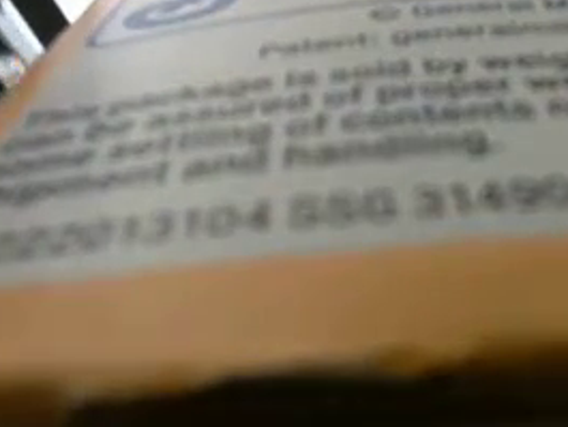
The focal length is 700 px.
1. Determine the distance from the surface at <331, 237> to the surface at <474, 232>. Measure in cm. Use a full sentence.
A string stretched from the surface at <331, 237> to the surface at <474, 232> would measure 1.0 centimetres.
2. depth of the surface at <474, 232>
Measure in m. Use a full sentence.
Looking through the camera, the surface at <474, 232> is about 0.045 metres away.
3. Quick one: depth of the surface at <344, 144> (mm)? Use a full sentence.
Relative to the camera, the surface at <344, 144> sits at a depth of 54 millimetres.
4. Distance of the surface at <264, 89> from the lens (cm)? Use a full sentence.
The distance between the lens and the surface at <264, 89> is 6.2 centimetres.
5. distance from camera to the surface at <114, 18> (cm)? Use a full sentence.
Looking through the camera, the surface at <114, 18> is about 8.3 centimetres away.
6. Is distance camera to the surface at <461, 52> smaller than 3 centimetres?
Nope.
